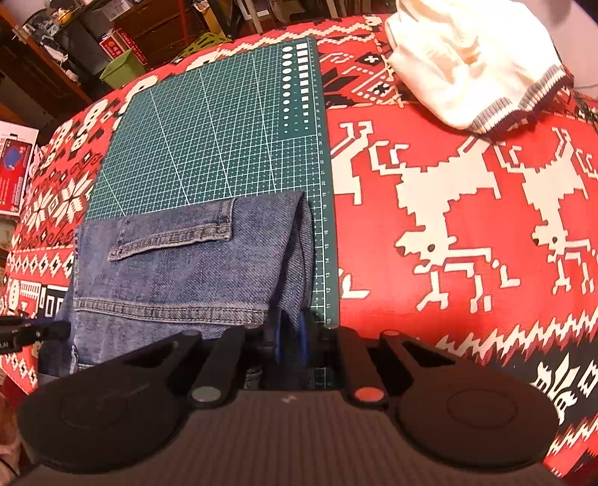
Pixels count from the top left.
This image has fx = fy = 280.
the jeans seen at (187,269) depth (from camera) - 0.18 m
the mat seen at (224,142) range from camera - 0.26 m
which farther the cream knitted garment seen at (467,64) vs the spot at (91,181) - the spot at (91,181)
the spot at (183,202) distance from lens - 0.24 m
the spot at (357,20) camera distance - 0.29 m
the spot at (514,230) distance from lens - 0.16 m
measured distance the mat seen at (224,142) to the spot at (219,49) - 0.23 m
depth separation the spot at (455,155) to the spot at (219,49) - 0.15 m
